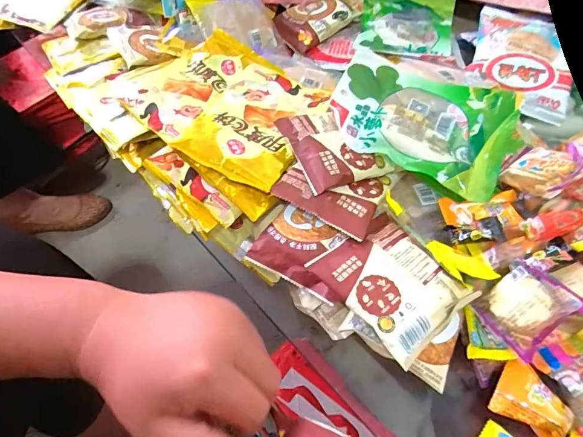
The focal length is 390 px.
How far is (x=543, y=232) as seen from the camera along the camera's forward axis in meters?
0.306

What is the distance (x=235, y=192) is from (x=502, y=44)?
0.339 meters

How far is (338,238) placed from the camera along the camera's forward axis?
0.334m

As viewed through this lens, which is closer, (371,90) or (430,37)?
(371,90)

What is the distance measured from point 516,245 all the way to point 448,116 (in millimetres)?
138

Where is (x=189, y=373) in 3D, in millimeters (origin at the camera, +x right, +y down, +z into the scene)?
(-58, 89, 222)

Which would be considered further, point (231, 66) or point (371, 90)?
point (231, 66)

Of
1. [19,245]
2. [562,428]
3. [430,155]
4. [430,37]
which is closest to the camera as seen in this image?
[562,428]

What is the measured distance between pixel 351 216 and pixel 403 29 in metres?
0.309

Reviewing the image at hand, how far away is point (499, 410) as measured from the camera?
0.931 feet

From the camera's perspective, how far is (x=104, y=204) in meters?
0.935

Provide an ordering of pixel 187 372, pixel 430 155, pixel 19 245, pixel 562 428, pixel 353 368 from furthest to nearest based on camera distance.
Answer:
1. pixel 353 368
2. pixel 19 245
3. pixel 430 155
4. pixel 562 428
5. pixel 187 372

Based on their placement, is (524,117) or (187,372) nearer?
(187,372)

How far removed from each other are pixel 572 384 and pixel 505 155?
0.624 ft

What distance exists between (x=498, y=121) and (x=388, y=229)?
14.9cm

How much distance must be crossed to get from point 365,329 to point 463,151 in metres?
0.189

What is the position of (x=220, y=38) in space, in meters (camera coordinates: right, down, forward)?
(-0.081, -0.205, 0.442)

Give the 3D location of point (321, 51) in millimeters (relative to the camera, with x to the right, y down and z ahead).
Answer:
(39, -218, 507)

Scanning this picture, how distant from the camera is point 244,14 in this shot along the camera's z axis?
486mm

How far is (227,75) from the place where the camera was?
16.79 inches

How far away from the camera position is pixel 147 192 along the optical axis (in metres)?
1.011

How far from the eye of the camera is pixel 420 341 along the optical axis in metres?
0.282

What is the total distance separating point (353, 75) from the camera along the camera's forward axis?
38.7 centimetres
